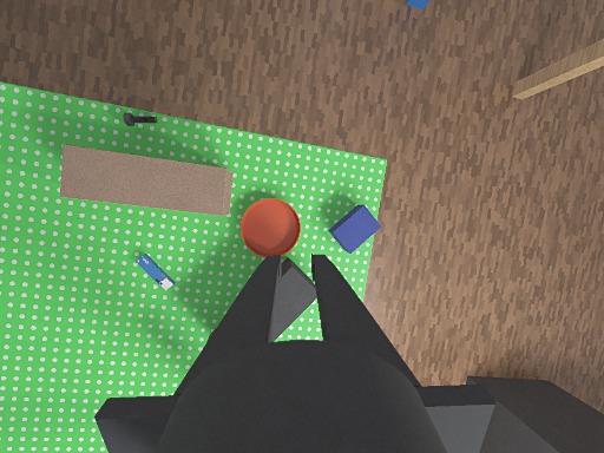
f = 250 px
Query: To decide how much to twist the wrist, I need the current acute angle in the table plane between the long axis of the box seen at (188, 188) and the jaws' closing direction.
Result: 8°
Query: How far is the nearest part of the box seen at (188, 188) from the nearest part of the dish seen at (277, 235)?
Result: 2.3 cm
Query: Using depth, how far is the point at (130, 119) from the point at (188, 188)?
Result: 15.0 cm
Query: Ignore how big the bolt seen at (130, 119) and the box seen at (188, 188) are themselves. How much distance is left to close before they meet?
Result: 4.8 cm
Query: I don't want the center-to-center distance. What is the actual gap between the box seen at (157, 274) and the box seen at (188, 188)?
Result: 7.8 cm
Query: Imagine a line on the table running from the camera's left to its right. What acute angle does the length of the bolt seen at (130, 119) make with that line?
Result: 2°
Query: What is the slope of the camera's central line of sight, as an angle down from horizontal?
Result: 80°
